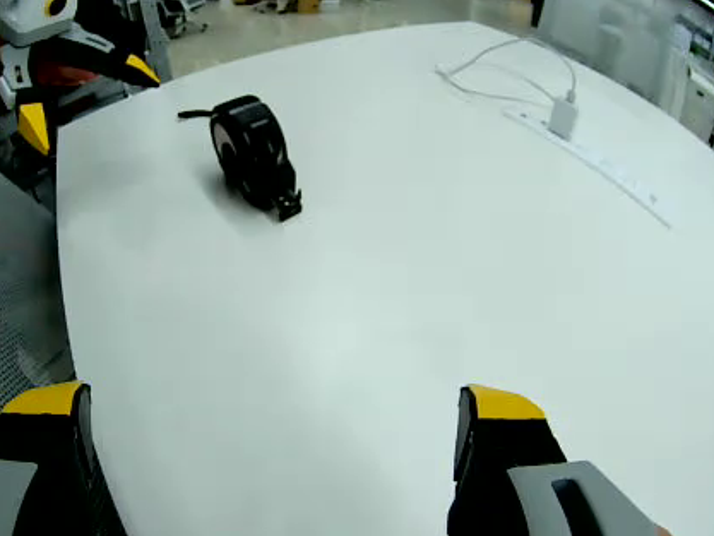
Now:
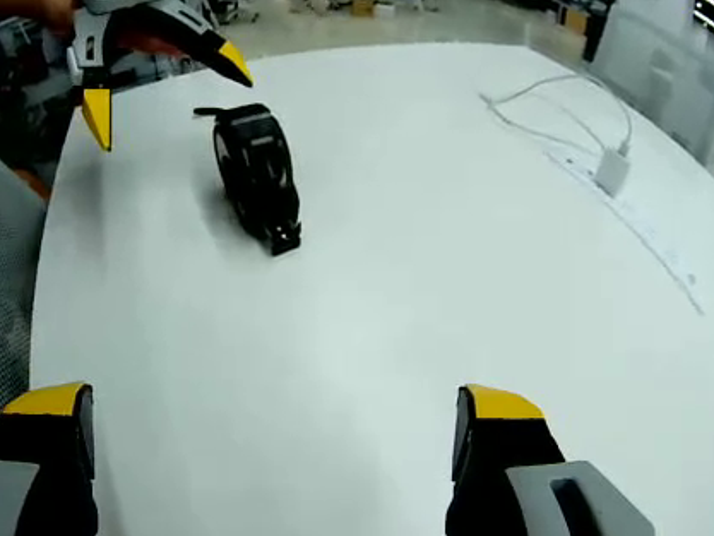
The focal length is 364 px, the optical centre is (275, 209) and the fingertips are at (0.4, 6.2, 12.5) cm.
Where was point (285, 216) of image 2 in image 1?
[285, 187]
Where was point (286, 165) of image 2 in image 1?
[281, 143]
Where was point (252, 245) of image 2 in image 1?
[259, 216]
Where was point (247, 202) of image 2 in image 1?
[250, 180]
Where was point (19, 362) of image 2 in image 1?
[55, 362]
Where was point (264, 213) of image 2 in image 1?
[266, 187]
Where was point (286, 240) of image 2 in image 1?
[290, 206]
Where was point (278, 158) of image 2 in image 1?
[275, 137]
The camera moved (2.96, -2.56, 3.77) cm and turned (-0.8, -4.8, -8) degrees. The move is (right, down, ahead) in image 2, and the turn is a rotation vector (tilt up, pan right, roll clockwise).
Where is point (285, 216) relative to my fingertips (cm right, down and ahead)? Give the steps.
In image 1: (285, 187)
Lens distortion: small
Corrected for the turn = (285, 187) rotated by (0.8, 4.8, 8) degrees = (319, 186)
Parallax in x = 319 - 285 = 34 px
Pixels from centre = 319 - 275 = 44 px
Depth = (focal length · move right - pixels from centre · move ahead) / parallax = (364 · 2.96 - 44 · 3.77) / 34 = (1077.44 - 165.88) / 34 = 911.56 / 34 = 26.8 cm
Right of the camera = (x - centre x) · depth / focal length = (285 - 275) · 26.8 / 364 = 0.7 cm
Down from the camera = (y - centre y) · depth / focal length = (216 - 209) · 26.8 / 364 = 0.5 cm
From the fingertips = (right, down, depth) - fingertips = (0.7, 0.5, 26.8) - (0.4, 6.2, 12.5) = (0.3, -5.7, 14.3) cm
Between the fingers? no
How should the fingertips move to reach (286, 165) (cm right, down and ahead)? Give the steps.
In image 1: (281, 143)
Lens distortion: small
Corrected for the turn = (281, 143) rotated by (0.8, 4.8, 8) degrees = (321, 141)
Parallax in x = 321 - 286 = 35 px
Pixels from centre = 321 - 275 = 46 px
Depth = (focal length · move right - pixels from centre · move ahead) / parallax = (364 · 2.96 - 46 · 3.77) / 35 = (1077.44 - 173.42) / 35 = 904.02 / 35 = 25.8 cm
Right of the camera = (x - centre x) · depth / focal length = (286 - 275) · 25.8 / 364 = 0.8 cm
Down from the camera = (y - centre y) · depth / focal length = (165 - 209) · 25.8 / 364 = -3.1 cm
From the fingertips = (right, down, depth) - fingertips = (0.8, -3.1, 25.8) - (0.4, 6.2, 12.5) = (0.4, -9.3, 13.3) cm
Between the fingers? no
